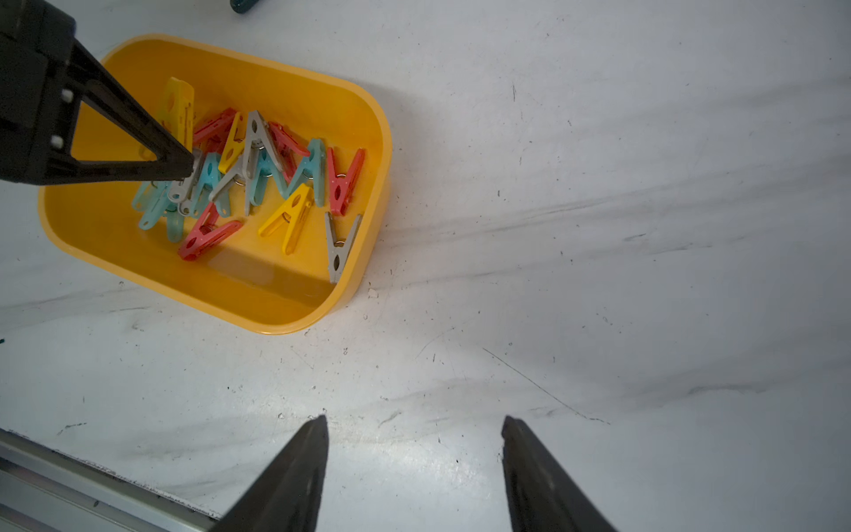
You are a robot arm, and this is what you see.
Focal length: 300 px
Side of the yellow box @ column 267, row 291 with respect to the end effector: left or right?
left
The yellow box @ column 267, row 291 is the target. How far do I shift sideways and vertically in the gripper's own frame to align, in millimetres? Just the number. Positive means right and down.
(-128, 42)
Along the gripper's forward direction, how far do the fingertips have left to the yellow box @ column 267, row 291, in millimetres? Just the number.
153
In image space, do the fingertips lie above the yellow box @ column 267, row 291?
no
